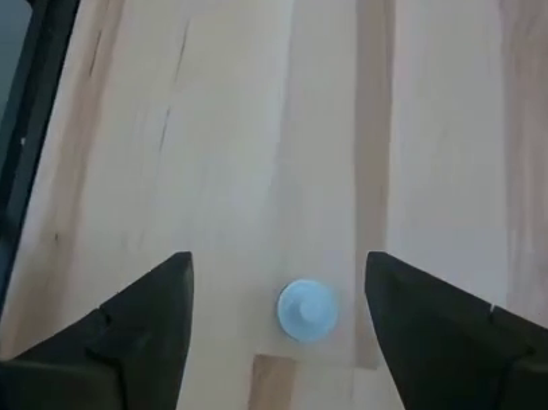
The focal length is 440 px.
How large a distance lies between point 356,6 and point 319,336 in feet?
0.46

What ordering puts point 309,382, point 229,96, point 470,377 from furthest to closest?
point 229,96
point 309,382
point 470,377

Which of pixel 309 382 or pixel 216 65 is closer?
pixel 309 382

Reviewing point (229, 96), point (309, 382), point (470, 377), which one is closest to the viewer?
point (470, 377)

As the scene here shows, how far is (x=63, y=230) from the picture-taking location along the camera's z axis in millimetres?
168

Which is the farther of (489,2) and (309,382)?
(489,2)

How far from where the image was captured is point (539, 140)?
0.18m

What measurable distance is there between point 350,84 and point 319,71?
0.01m

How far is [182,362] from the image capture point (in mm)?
94

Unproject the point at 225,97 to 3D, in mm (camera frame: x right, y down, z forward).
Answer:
(-21, -45, 181)

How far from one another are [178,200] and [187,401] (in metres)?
0.07

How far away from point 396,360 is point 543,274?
10.1 centimetres

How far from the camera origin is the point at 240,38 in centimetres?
18.8

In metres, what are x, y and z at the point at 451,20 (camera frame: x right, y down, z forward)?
(0.075, -0.078, 0.189)

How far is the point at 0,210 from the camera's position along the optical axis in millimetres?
170

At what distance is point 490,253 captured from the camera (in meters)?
0.17

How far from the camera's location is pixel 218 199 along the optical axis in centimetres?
17.1

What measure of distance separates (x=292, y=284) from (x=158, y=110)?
90 millimetres

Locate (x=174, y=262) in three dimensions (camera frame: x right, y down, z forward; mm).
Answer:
(-23, 13, 98)

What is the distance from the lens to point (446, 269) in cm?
16.5

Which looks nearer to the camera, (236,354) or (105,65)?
(236,354)

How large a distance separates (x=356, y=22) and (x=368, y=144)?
2.22 inches

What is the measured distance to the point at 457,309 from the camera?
77 millimetres
